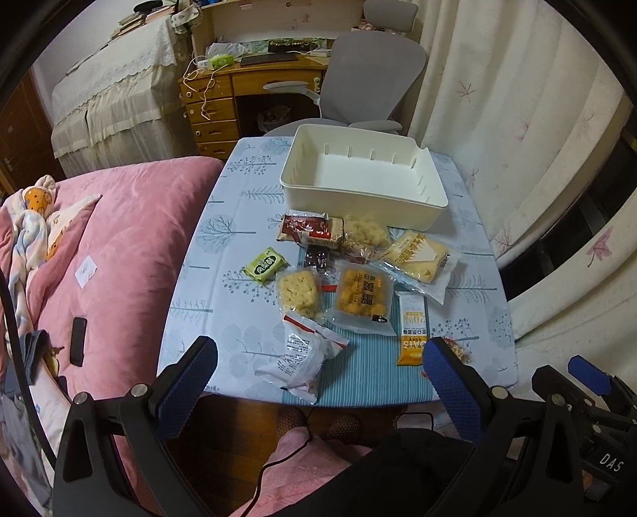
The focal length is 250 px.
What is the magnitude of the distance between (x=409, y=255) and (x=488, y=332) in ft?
0.713

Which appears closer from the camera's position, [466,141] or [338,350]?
[338,350]

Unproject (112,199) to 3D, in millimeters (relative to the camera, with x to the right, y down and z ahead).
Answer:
(-799, -275, 682)

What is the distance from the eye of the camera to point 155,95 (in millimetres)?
899

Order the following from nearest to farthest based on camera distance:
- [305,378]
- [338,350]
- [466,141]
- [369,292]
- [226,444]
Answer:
[305,378] → [338,350] → [369,292] → [466,141] → [226,444]

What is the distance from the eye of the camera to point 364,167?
1.851ft

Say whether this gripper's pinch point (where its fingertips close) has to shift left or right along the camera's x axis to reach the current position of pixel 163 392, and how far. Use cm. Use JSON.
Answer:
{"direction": "left", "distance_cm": 5.3}

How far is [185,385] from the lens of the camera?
7.6cm

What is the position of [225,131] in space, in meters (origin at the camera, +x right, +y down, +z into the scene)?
(-0.562, -0.848, 1.261)

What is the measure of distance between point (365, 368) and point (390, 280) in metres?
0.143

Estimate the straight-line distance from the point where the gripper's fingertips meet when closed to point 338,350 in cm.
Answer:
20.7

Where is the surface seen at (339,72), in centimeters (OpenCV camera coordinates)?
(10.2, -86.9, 82.0)

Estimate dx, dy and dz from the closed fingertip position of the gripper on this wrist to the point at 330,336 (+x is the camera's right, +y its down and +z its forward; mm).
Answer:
(19, 58, 199)

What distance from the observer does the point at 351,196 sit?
0.405 metres

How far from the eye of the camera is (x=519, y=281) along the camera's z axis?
0.395 m

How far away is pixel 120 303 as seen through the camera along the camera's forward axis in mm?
491

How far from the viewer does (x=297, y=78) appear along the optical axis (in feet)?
3.143

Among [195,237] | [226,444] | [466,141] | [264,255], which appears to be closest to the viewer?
[264,255]

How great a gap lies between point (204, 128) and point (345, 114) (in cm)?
88.7

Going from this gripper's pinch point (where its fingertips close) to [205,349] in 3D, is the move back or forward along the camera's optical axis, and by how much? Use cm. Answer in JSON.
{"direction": "back", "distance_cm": 3.5}

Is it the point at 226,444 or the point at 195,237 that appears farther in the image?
the point at 226,444

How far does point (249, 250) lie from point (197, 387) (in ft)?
1.203

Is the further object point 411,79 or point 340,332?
point 411,79

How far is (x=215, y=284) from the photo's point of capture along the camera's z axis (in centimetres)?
40.0

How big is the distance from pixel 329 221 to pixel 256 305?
0.202 meters

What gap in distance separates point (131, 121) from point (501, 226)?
1.867m

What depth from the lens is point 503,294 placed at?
403 mm
